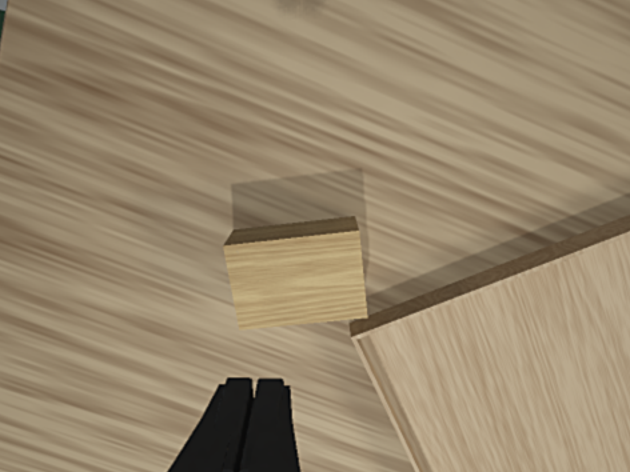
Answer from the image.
- depth of the tray at pixel [525, 368]: 238 millimeters.
- Euclidean distance the tray at pixel [525, 368] to the block at pixel [296, 274]: 137 millimeters.
- foreground pick, the point at [39, 20] vs the point at [10, 234]: The point at [39, 20].
- estimated depth of the block at pixel [296, 274]: 200 millimeters.
- depth at the point at [433, 75]: 196 millimeters.
